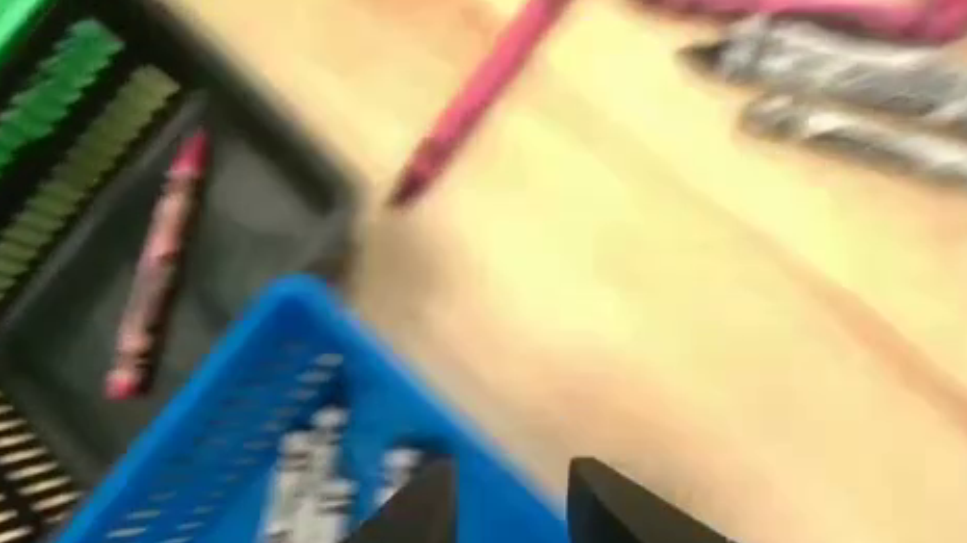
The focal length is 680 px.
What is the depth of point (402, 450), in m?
0.206
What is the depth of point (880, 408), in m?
0.187
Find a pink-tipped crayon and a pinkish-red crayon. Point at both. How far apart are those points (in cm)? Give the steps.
Pink-tipped crayon: at (157, 265), depth ~ 22.6 cm
Pinkish-red crayon: at (516, 42), depth ~ 20.9 cm
Offset across the image ~ 13.6 cm
Depth offset = 22.6 - 20.9 = 1.7 cm
Straight-line distance = sqrt(offset across the image**2 + depth offset**2) = sqrt(13.6**2 + 1.7**2) = 13.7 cm
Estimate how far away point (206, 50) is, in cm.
18.0
